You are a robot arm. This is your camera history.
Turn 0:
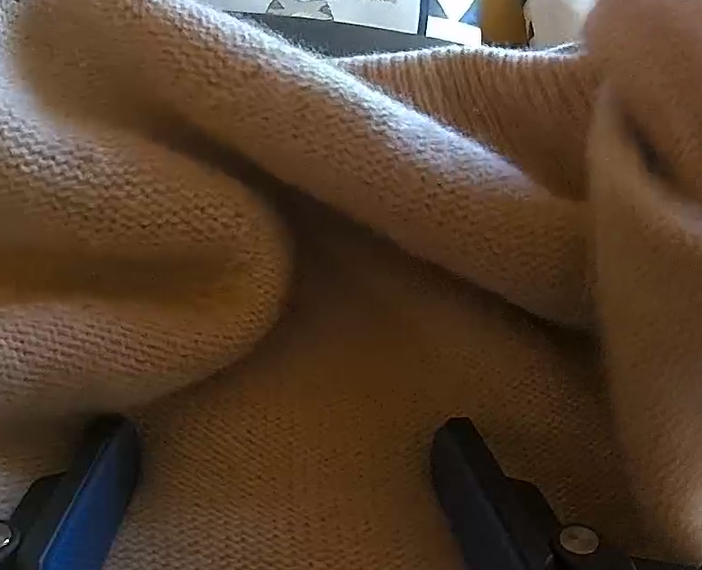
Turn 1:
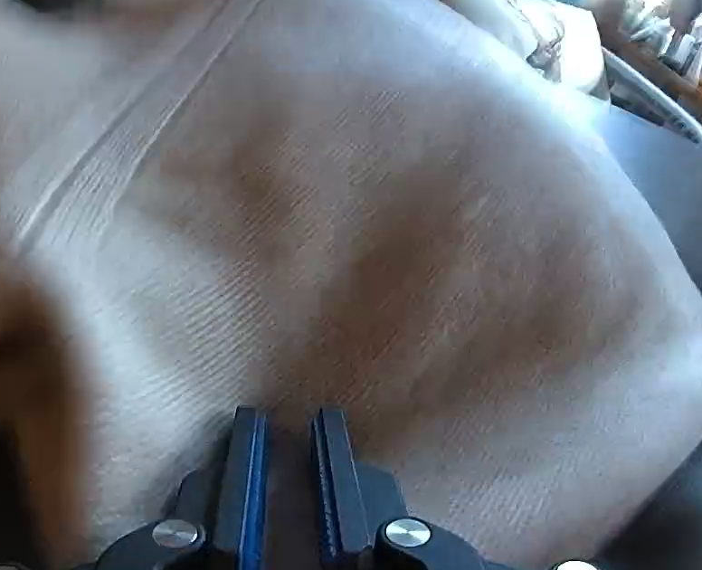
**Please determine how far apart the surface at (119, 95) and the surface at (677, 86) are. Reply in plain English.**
Estimated: 60.9 inches.

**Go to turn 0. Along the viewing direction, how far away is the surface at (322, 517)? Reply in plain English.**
Approximately 4.0 inches.

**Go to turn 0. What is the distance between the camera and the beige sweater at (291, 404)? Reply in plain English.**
It's about 4.5 inches away.

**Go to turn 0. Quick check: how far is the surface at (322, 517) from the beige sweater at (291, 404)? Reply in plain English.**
Best guess: 1.0 inches.

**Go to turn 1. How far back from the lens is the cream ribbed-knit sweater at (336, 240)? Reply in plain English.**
Depth: 5.0 inches.

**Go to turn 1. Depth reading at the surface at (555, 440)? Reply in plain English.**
The surface at (555, 440) sits about 4.3 inches away.

